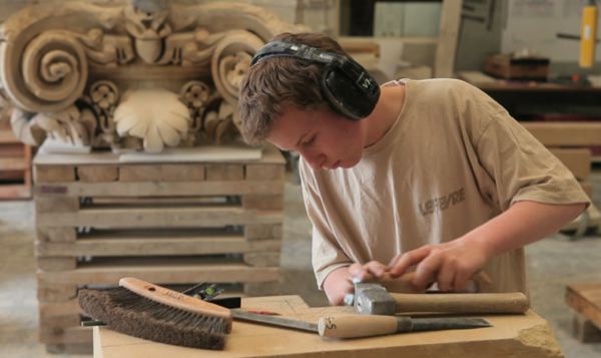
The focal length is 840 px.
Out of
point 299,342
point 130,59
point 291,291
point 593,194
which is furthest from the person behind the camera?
point 593,194

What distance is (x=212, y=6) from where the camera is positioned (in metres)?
3.58

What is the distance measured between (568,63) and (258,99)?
6459 millimetres

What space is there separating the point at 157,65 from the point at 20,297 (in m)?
1.51

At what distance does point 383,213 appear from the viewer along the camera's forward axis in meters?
1.93

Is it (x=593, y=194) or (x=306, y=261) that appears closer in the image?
(x=306, y=261)

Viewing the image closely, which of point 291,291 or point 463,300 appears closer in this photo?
point 463,300

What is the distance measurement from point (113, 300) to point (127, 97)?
214 cm

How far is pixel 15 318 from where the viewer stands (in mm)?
4020

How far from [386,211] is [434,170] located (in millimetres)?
152

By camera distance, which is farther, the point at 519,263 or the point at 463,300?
the point at 519,263

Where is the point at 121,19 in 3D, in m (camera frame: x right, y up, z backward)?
(-0.74, 0.66, -3.48)

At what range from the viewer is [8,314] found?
4.06 metres

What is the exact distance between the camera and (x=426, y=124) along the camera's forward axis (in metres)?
1.85

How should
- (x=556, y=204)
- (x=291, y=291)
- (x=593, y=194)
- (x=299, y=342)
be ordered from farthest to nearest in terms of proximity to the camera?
(x=593, y=194), (x=291, y=291), (x=556, y=204), (x=299, y=342)

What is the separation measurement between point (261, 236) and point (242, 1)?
1.01m

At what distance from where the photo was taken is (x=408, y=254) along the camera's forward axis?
5.33 ft

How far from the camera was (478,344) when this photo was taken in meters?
1.43

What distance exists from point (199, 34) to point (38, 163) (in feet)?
2.80

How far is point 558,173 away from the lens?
1749 mm

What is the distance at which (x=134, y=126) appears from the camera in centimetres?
339

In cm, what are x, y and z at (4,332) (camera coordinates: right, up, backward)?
(-135, -70, -386)

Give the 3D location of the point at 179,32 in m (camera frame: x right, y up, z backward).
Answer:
(-0.51, 0.62, -3.57)
